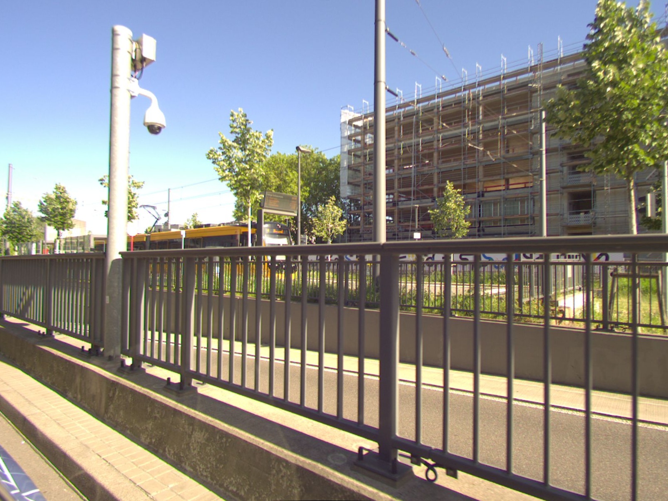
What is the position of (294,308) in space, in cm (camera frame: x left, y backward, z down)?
(96, -1014, 138)

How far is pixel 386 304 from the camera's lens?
8.69 m

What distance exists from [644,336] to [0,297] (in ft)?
31.6

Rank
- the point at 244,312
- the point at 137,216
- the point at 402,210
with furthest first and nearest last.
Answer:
the point at 402,210 > the point at 137,216 > the point at 244,312

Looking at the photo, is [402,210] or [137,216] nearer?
[137,216]

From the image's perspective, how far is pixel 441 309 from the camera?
311 inches

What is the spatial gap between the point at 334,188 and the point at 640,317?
57.0 metres

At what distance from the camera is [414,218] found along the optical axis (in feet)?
200

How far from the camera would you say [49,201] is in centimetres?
2609

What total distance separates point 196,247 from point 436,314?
20.4ft

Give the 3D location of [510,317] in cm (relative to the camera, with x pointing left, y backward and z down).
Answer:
(-312, -741, 114)

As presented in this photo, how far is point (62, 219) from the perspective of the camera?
86.8 feet

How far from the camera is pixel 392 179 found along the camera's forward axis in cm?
5270

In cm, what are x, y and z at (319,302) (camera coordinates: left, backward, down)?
(35, -1026, 123)

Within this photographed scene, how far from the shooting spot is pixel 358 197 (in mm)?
53991

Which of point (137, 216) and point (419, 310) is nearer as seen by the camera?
point (419, 310)

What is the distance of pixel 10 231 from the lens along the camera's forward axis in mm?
32975

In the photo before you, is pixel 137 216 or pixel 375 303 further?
pixel 137 216

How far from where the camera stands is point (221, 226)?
2419 cm

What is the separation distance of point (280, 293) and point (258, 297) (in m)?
0.87

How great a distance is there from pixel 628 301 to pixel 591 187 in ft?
89.8

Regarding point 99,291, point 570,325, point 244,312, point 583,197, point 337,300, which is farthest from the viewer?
point 583,197

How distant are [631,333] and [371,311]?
4.41 meters
